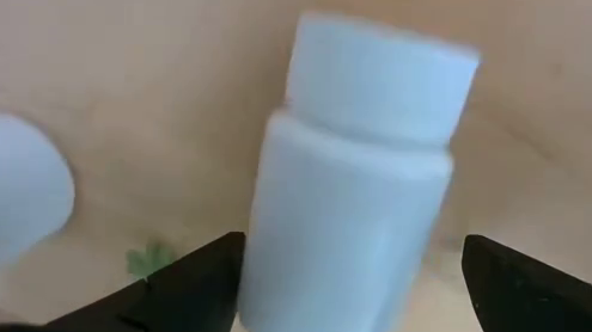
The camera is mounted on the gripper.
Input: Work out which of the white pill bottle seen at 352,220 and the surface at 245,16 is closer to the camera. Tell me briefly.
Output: the white pill bottle seen at 352,220
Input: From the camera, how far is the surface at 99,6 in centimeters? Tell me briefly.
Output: About 10.4 cm.
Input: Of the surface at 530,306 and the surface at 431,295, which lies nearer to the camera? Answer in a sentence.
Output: The surface at 530,306 is the nearer one.
